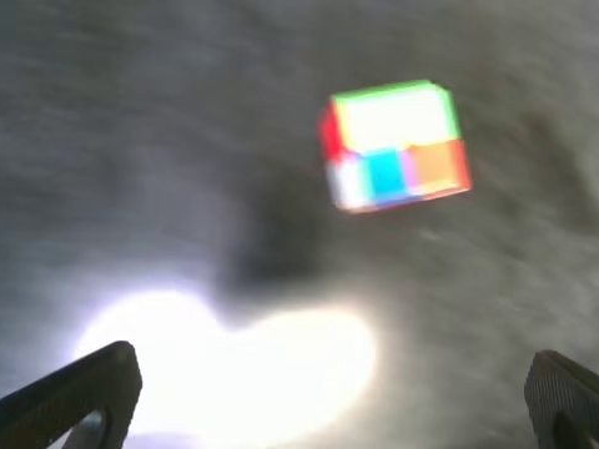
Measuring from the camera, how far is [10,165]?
0.218 meters

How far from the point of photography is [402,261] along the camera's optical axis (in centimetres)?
23.1

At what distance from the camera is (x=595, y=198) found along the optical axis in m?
0.239

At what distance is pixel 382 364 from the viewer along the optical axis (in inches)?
9.07

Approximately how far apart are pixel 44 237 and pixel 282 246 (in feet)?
0.399

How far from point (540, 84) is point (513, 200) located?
0.240ft

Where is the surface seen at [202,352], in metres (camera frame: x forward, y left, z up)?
(0.225, 0.052, -0.069)

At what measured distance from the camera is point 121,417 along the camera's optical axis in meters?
0.093

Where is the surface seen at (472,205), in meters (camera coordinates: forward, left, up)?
(0.234, -0.103, 0.012)

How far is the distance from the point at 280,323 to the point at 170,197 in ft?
0.297

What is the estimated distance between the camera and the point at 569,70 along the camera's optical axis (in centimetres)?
23.7

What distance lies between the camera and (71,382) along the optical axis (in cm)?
7.7

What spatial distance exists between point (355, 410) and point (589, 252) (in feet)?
0.573

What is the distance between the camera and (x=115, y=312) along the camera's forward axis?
223mm

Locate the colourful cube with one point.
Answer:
[394, 146]
